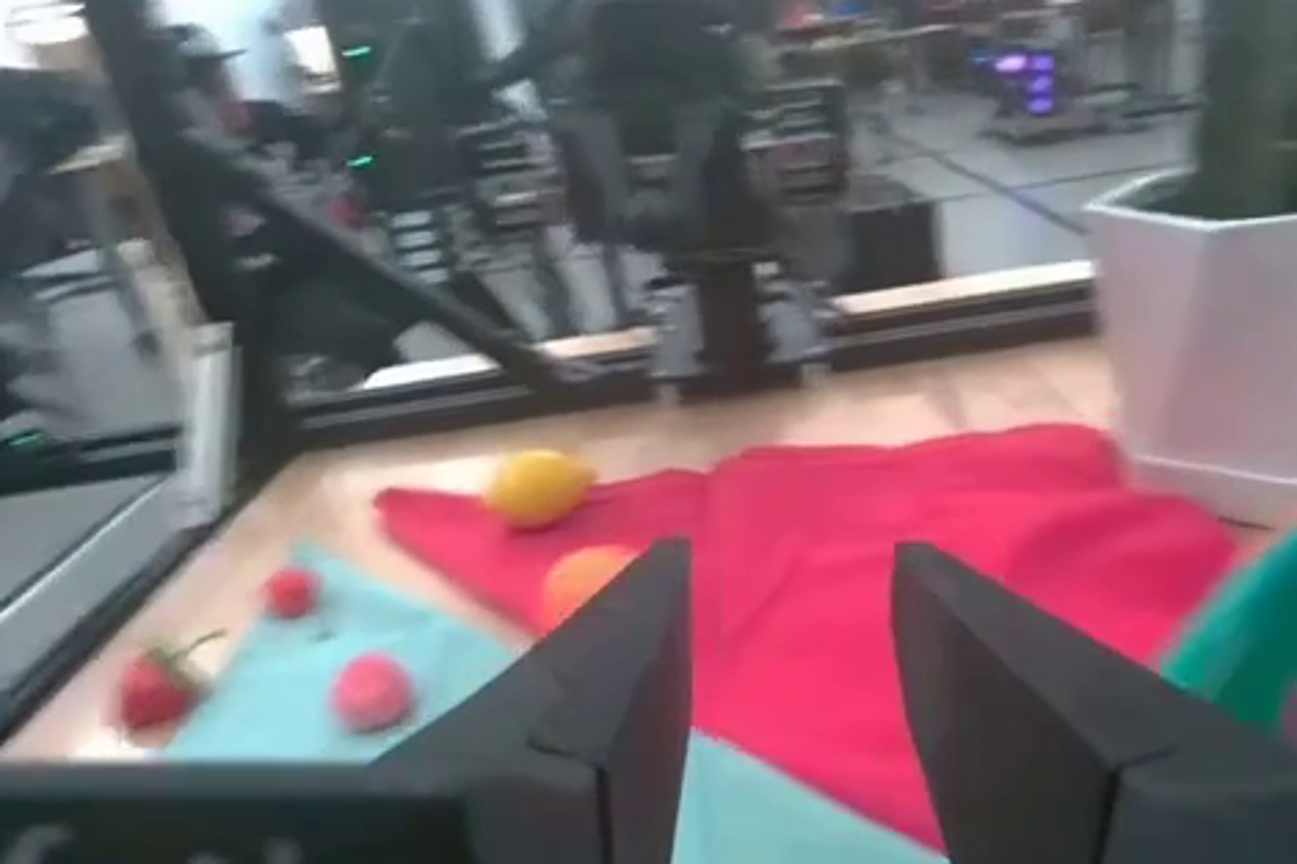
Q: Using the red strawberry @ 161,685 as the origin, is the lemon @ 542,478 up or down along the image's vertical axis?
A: Up
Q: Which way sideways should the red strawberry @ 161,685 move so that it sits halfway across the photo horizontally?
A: Right
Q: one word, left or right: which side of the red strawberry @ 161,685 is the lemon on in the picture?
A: Right
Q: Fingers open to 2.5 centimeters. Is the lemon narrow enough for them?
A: No
